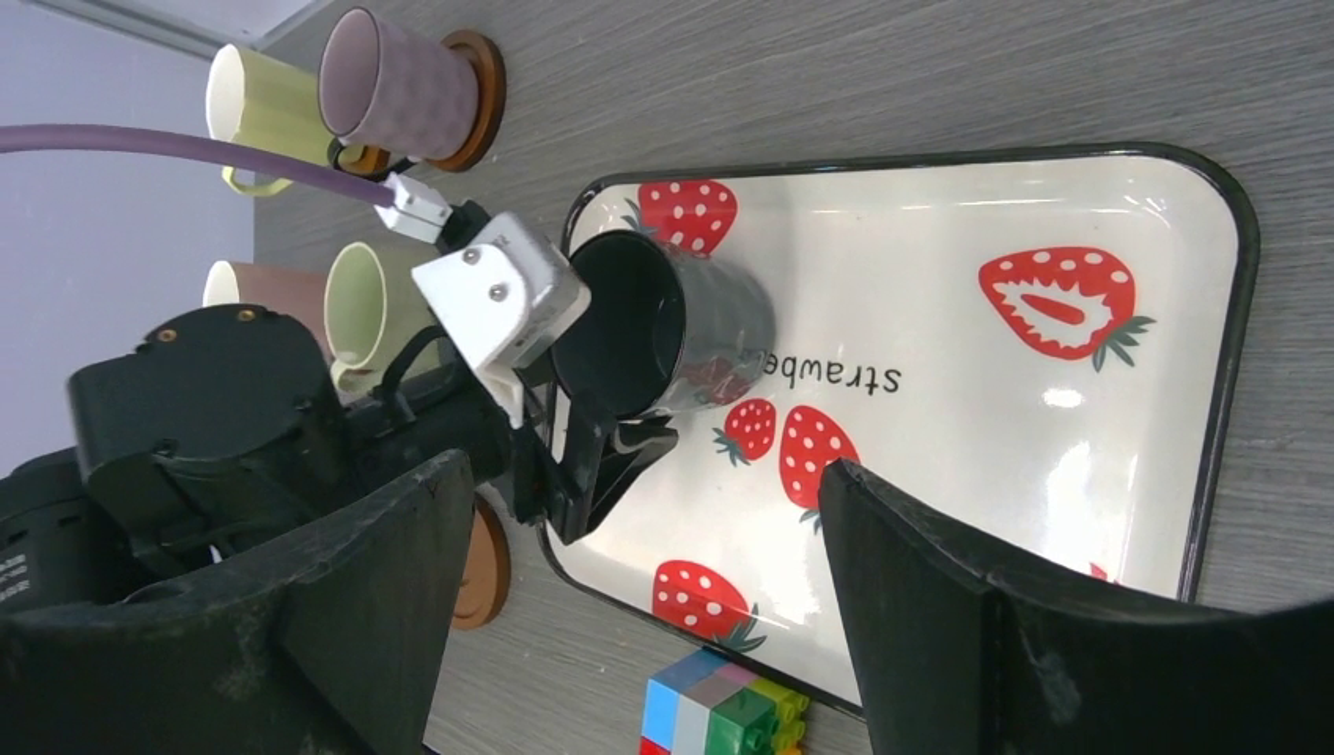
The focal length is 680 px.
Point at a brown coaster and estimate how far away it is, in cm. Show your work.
Location: (483, 589)
Endpoints: (475, 628), (496, 518)
Size in the image = √((496 - 475)² + (628 - 518)²) = 112 px
Real size ≈ 8.8 cm
Distance = focal length · real size / size in the image = 680 · 8.8 / 112 = 53.4 cm
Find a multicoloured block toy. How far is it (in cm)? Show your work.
Location: (719, 711)
Endpoints: (645, 702), (809, 702)
Size in the image = 809 - 645 = 164 px
Real size ≈ 8.5 cm
Distance = focal length · real size / size in the image = 680 · 8.5 / 164 = 35.2 cm
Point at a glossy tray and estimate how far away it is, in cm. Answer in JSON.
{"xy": [1007, 287], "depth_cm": 29.5}
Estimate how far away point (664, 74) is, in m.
0.42
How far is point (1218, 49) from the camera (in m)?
0.25
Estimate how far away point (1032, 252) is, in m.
0.29
